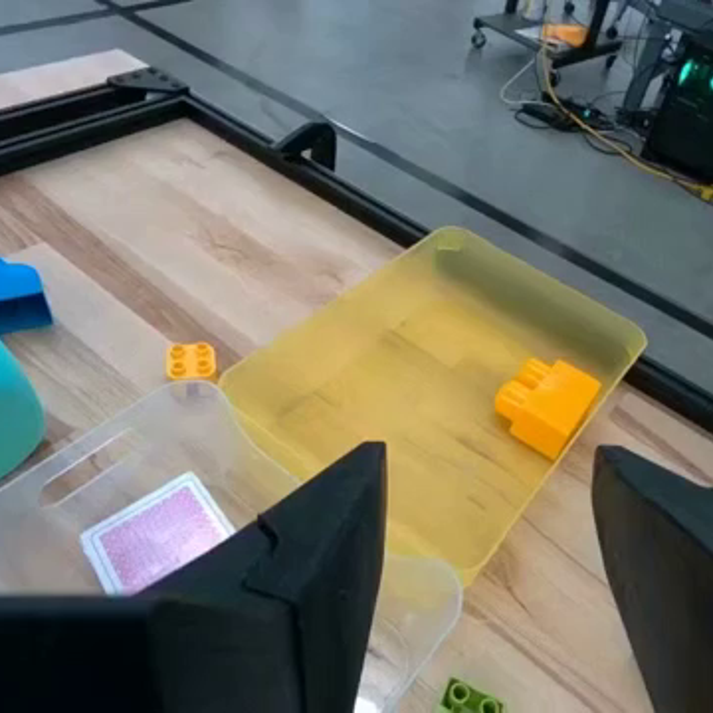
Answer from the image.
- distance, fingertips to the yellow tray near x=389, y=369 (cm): 38.7
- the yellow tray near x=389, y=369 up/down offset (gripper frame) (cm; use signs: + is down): 12.5
